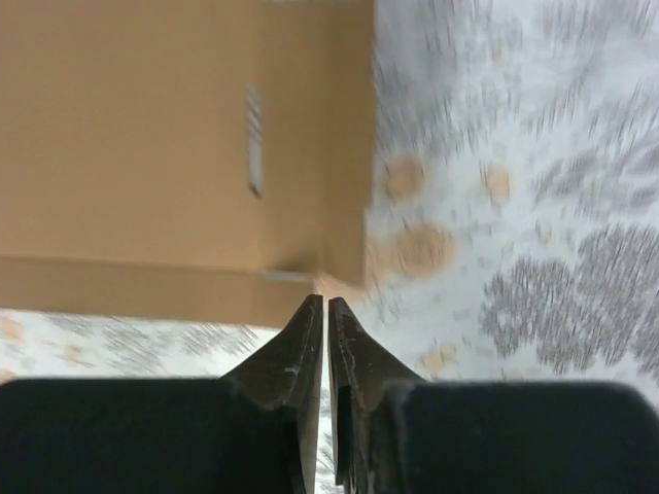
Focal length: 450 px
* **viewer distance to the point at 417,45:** 20 cm
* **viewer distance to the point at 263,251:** 24 cm
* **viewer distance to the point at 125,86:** 21 cm
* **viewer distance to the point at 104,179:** 23 cm
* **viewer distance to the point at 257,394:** 7 cm
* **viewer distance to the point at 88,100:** 22 cm
